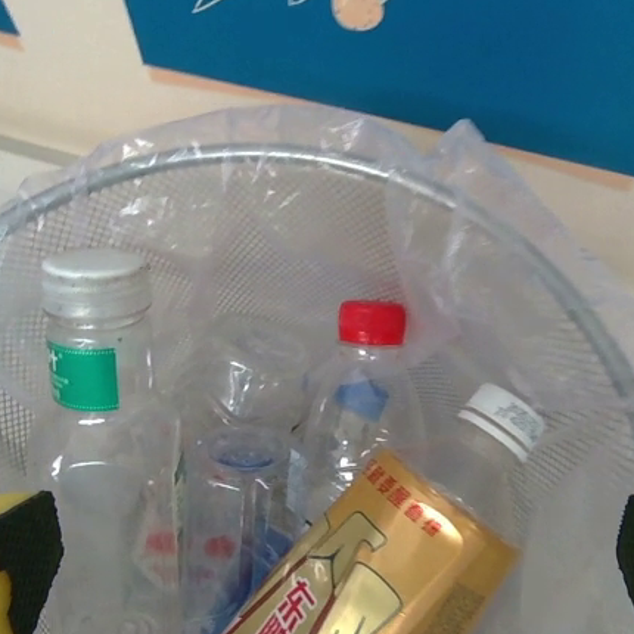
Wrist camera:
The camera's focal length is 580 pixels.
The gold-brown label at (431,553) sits eleven centimetres from the gripper's fingertips.
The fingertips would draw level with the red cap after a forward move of sixteen centimetres.
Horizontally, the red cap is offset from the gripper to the right.
